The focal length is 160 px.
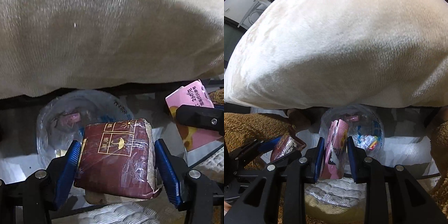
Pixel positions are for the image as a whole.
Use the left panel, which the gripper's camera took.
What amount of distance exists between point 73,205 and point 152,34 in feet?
1.65

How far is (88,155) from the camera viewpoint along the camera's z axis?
10.4 cm

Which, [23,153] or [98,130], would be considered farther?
[23,153]

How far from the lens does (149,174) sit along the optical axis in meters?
0.09

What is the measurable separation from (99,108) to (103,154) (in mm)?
368

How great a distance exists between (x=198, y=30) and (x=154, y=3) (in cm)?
6.6

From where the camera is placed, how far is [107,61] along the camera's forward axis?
152mm

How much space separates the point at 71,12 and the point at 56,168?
94mm

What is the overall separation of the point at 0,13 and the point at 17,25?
0.01 metres

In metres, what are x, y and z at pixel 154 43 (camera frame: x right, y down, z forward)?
(0.040, -0.064, 0.136)

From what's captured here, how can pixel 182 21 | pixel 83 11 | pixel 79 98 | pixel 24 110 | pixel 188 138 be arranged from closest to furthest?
pixel 83 11 → pixel 182 21 → pixel 188 138 → pixel 79 98 → pixel 24 110

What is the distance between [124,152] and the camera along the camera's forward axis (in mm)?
99

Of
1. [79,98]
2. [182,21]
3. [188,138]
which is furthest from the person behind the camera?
[79,98]

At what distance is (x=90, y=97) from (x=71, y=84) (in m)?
0.20

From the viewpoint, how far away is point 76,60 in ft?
0.45

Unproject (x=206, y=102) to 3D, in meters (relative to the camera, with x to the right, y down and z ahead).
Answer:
(0.086, -0.008, 0.129)

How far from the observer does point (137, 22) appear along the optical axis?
106 millimetres

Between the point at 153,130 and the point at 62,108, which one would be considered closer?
the point at 62,108

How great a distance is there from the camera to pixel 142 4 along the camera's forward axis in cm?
9.0

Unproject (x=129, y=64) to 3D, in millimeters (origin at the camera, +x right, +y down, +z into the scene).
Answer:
(18, -52, 169)

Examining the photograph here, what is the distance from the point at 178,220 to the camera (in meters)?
0.24

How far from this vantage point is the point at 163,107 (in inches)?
24.09

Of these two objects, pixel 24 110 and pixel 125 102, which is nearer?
pixel 24 110
